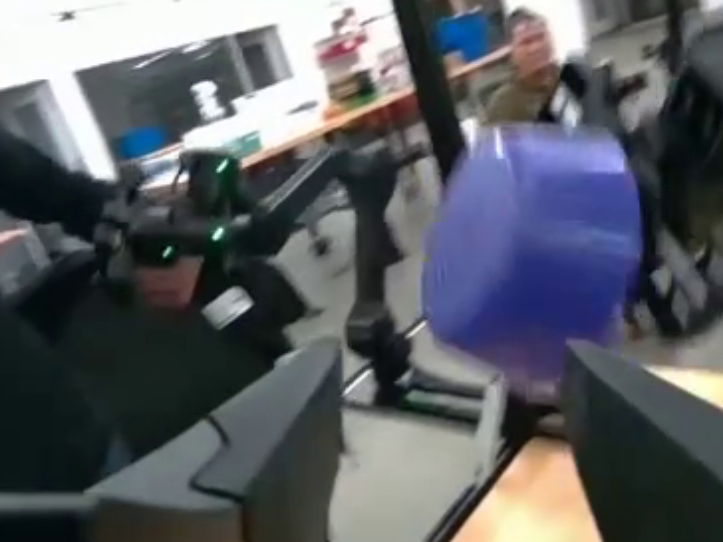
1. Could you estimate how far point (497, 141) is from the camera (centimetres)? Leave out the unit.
26.2
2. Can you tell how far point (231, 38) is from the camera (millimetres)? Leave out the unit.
4862
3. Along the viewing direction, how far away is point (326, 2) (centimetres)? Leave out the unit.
511.0
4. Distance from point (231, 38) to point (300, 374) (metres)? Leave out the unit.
5.175
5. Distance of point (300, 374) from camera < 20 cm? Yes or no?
yes
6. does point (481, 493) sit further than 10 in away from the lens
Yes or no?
yes
